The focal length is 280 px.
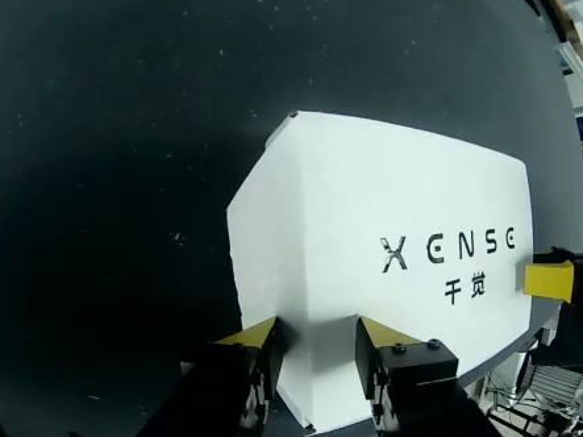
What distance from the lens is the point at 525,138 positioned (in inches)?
9.16

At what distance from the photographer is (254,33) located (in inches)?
5.60

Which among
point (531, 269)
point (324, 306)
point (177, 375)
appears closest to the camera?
point (324, 306)

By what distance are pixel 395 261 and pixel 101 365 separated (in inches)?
6.50

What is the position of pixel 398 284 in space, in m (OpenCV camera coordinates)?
(0.047, 0.030, 0.115)

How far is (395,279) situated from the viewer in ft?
0.375

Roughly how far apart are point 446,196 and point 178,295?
14.6cm

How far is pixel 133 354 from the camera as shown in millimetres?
118

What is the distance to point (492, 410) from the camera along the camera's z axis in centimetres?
122.3

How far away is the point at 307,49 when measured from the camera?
15.2cm

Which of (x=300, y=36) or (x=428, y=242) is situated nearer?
(x=428, y=242)

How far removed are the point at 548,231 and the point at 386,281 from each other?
0.324m

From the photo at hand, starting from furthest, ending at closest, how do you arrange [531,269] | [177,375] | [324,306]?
1. [531,269]
2. [177,375]
3. [324,306]

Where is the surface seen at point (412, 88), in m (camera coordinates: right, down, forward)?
(0.088, -0.098, 0.176)

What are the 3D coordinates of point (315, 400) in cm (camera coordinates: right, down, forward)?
(0.9, 8.0, 10.2)

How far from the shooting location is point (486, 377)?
115.1 cm

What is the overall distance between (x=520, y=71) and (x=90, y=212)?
0.484 m

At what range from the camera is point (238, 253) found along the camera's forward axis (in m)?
0.132

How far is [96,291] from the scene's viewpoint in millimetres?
115

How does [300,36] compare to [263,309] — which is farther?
[300,36]

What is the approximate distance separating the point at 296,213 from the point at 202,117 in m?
0.077

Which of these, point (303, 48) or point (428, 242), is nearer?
point (428, 242)

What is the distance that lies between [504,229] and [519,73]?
11.27 inches
